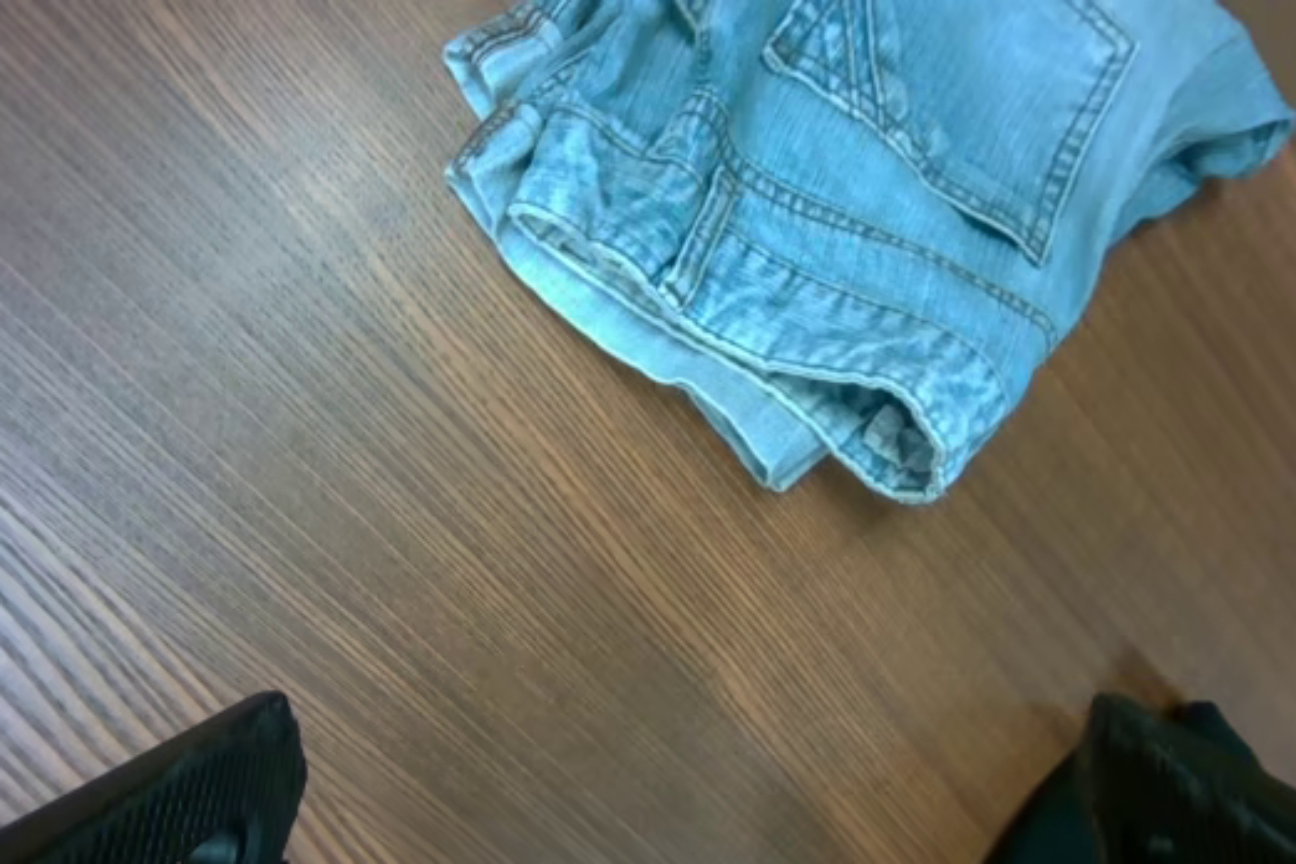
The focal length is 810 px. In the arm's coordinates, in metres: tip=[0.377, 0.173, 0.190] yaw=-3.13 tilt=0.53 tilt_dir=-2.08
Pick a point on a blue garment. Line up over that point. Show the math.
Blue garment: at (813, 189)
Spot straight below the gripper: (532, 540)
Gap right in the image ≈ 0.093 m
Gap up in the image ≈ 0.127 m
Image right, in the arm's axes = (cos(yaw), sin(yaw)) = (cos(-3.13), sin(-3.13)) = (-1.000, -0.012)
Image up, in the arm's axes = (-sin(yaw), cos(yaw)) = (0.012, -1.000)
Move = gap right · image right + gap up · image up = 0.093 · (-1.000, -0.012) + 0.127 · (0.012, -1.000) = (-0.091, -0.128) m
Goal = tip + move = (0.377, 0.173) + (-0.091, -0.128) = (0.286, 0.045) m
Distance to move = √((-0.091)² + (-0.128)²) = 0.157 m
Lined up to begin with (within 0.02 m)? 0.157 ≥ 0.02, so no
